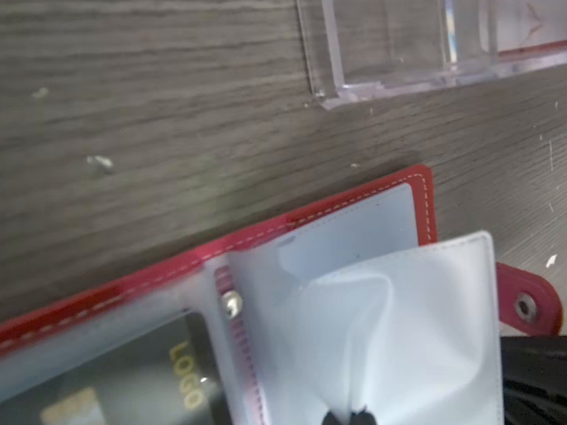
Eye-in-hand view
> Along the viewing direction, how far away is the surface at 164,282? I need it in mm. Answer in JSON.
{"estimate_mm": 98}
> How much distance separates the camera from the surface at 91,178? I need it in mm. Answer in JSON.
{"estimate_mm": 89}
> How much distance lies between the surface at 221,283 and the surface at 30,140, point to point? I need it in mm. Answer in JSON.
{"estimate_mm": 48}
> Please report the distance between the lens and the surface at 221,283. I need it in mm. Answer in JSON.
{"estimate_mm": 104}
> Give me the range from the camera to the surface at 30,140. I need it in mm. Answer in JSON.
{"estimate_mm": 83}
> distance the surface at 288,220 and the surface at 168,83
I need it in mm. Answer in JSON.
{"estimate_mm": 44}
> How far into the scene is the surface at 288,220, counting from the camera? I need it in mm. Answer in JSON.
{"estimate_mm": 113}
